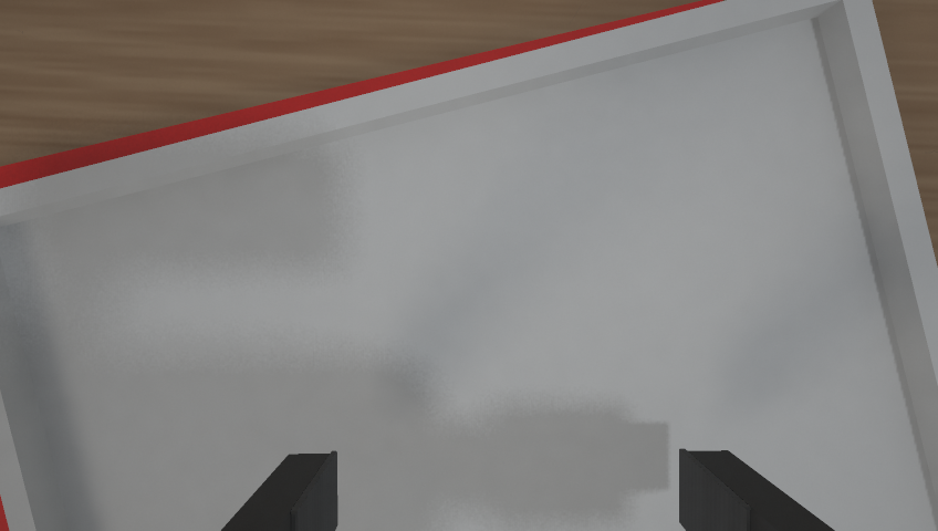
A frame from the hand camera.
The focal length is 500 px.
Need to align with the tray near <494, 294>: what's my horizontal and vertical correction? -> left: 0.2 centimetres / up: 4.6 centimetres
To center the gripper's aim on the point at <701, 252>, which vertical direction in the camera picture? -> up
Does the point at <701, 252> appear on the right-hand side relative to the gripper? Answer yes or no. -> yes
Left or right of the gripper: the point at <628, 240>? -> right
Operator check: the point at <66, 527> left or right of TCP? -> left
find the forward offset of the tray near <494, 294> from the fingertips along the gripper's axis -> 2.1 centimetres
